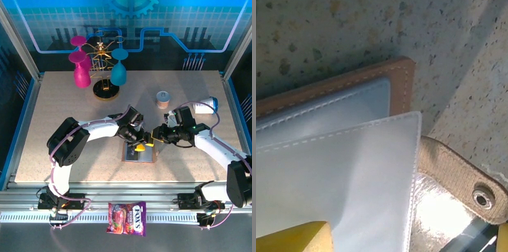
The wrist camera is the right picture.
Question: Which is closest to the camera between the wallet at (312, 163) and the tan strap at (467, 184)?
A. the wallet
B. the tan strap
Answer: A.

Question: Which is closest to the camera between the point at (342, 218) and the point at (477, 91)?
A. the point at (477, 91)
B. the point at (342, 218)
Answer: B.

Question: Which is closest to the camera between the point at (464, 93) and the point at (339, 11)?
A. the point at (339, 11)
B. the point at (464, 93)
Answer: A.

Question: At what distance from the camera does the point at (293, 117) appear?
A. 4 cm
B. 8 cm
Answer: B.

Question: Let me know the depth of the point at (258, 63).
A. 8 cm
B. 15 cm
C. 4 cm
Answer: A.

